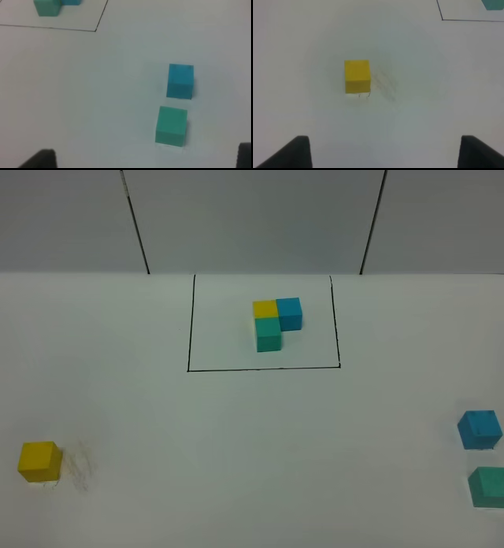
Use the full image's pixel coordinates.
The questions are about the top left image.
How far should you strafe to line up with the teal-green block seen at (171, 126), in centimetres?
Should be 5.3 centimetres right.

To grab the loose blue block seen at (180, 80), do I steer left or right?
I'm going with right.

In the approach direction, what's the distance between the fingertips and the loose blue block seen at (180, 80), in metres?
The loose blue block seen at (180, 80): 0.278 metres.

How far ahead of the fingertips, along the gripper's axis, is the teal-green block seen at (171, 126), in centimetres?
21.2 centimetres along the approach axis.

